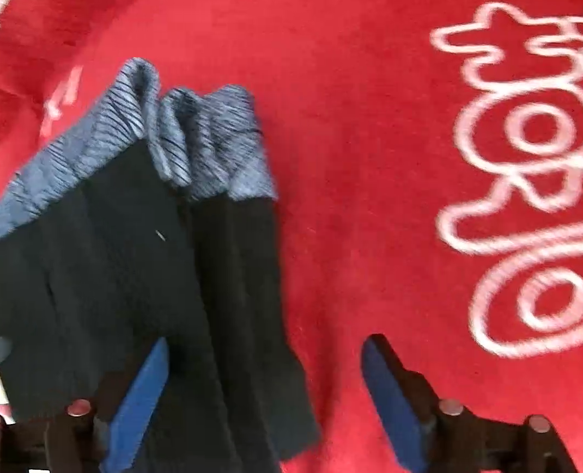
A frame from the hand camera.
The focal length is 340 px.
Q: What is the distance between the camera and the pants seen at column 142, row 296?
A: 12.5cm
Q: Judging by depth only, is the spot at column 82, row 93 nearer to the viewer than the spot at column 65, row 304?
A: no
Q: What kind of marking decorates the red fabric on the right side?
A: It has white line-drawn shapes, including rounded loops and circles.
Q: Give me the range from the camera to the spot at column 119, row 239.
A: 13.0cm
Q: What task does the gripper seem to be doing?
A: It seems to be picking up or handling a piece of dark clothing, perhaps to fold or move it.
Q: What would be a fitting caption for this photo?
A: A robot gripper reaches toward a dark garment lying on a red fabric surface.
